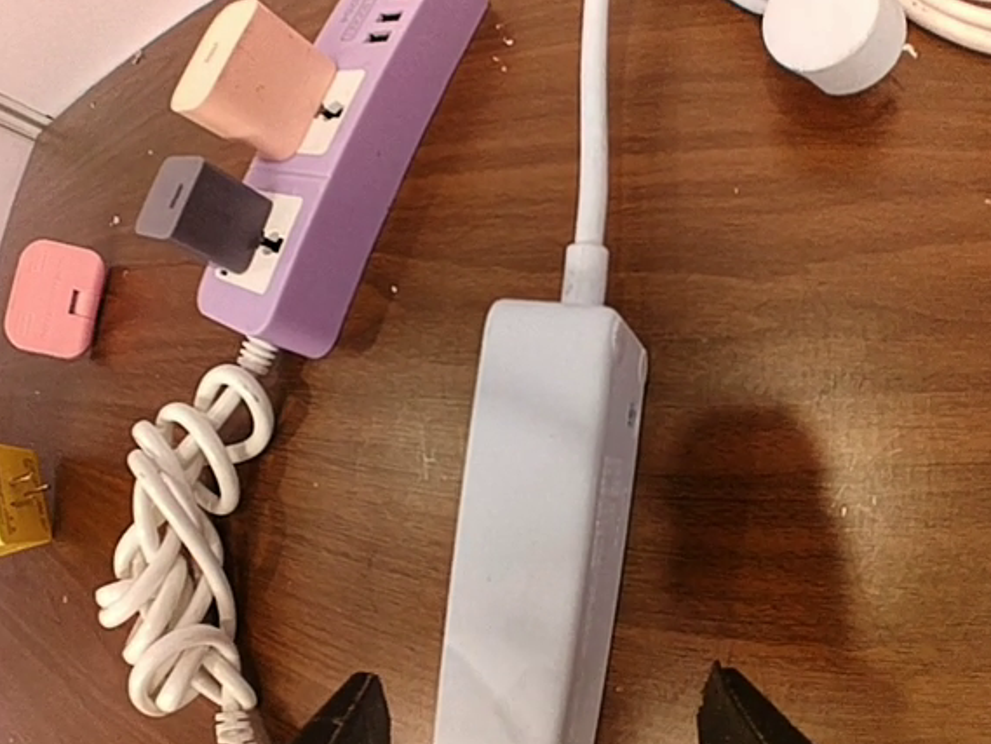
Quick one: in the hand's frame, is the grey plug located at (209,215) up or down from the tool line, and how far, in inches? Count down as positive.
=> -2.9
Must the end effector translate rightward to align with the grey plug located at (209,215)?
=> no
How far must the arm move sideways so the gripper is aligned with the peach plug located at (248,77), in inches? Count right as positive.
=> -3.6
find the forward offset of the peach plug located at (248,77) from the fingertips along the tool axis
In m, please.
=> 0.115
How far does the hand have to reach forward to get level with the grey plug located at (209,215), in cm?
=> 10.3
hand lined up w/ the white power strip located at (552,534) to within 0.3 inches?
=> no
